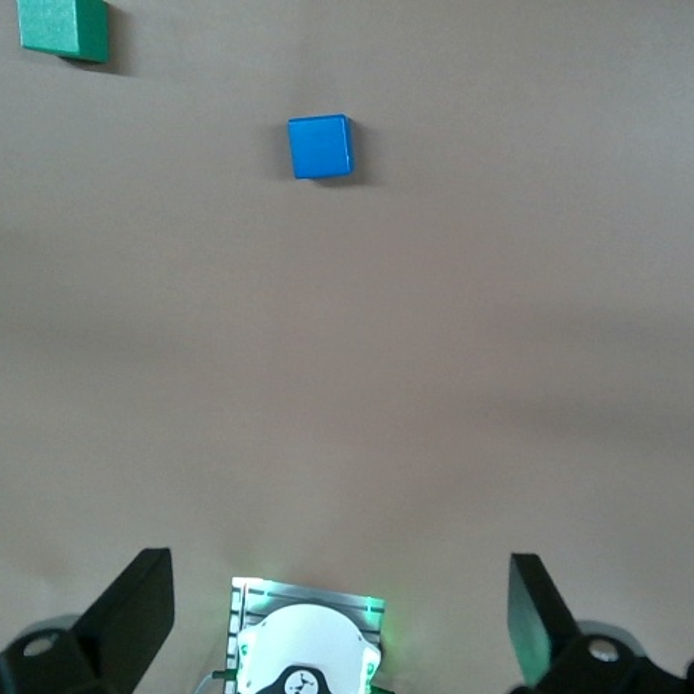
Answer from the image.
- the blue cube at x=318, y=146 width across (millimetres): 57
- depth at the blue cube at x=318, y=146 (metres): 0.497
